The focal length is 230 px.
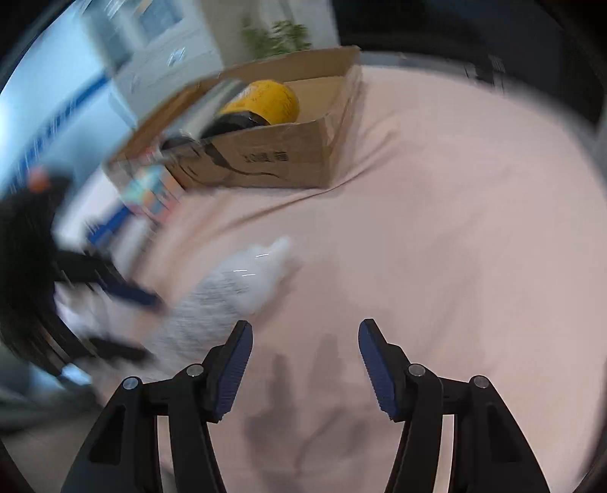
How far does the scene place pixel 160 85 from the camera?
80.7 cm

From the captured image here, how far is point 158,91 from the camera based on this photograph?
0.847m

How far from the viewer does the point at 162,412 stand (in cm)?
5.9
